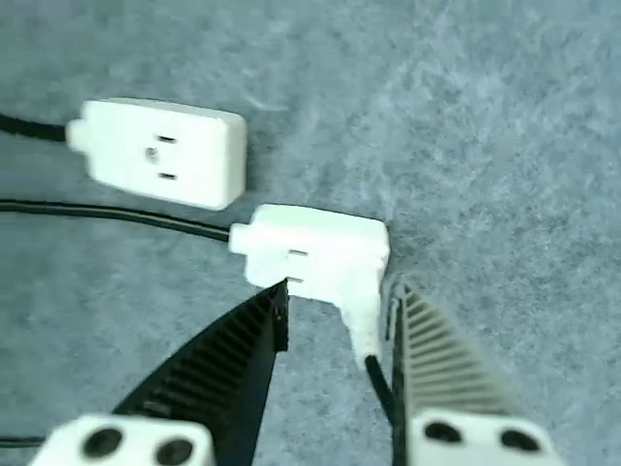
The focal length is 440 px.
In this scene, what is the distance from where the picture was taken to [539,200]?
0.523 ft

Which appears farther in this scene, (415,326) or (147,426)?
(415,326)

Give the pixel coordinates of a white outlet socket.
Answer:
(160,154)

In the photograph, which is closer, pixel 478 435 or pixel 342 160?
pixel 478 435

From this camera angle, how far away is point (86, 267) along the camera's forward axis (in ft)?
0.59

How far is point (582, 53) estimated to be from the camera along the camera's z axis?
5.41 inches

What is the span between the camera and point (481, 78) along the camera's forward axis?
0.466 feet

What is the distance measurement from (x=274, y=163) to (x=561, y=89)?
98mm

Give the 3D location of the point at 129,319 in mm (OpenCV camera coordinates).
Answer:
(-78, 37, 191)

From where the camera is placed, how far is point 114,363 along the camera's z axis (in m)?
0.20

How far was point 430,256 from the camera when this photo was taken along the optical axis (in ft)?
0.56

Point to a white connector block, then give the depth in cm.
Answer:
(310,250), 15.0 cm

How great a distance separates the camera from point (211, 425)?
82mm

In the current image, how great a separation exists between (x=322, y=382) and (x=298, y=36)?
0.14 meters

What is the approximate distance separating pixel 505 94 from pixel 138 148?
118 mm

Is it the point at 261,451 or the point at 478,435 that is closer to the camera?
the point at 478,435

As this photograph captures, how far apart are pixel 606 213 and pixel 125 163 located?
16.8cm

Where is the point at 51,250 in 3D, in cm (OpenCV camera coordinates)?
(-10.5, 0.7, 17.8)

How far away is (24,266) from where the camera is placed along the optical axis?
0.597ft
